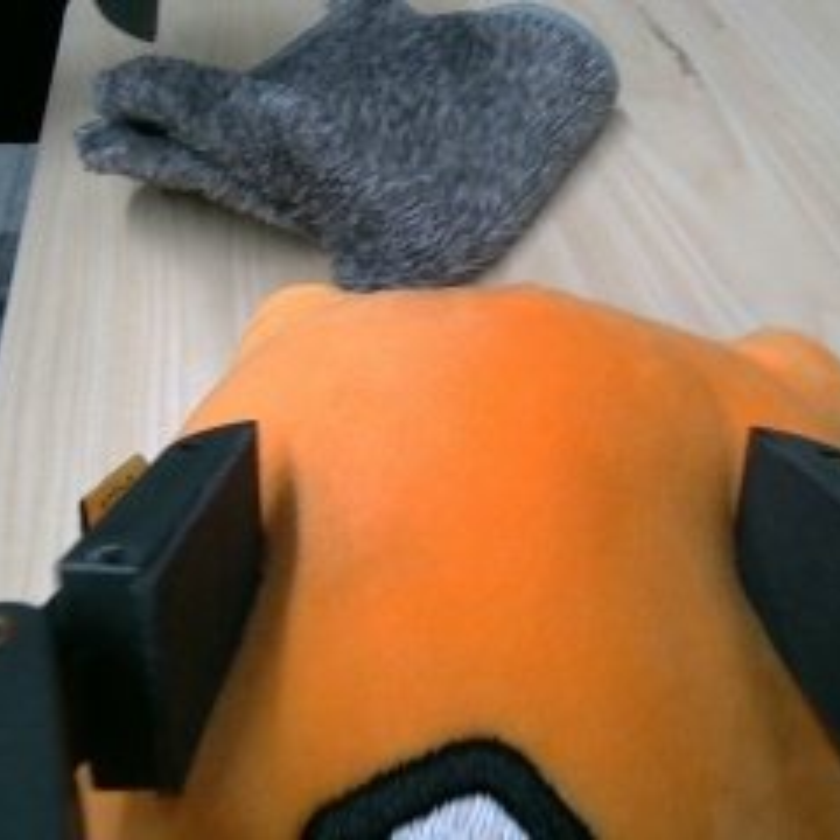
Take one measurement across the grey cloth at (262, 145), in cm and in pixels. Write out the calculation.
Physical span ≈ 16.8 cm
Edges: (78, 145), (586, 145)
Apparent span = 586 - 78 = 508 px
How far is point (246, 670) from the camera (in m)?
0.078
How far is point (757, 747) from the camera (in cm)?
7.6
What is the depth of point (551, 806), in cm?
6.8
